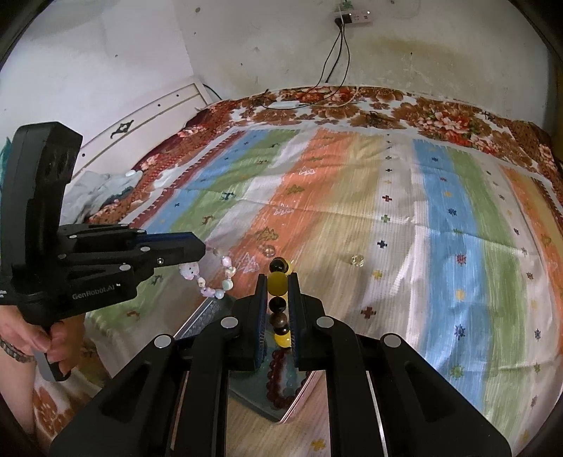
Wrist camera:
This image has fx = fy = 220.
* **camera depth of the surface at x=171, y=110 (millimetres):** 954
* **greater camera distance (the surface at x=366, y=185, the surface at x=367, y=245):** surface at x=366, y=185
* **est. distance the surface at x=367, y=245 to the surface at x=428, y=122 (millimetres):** 671
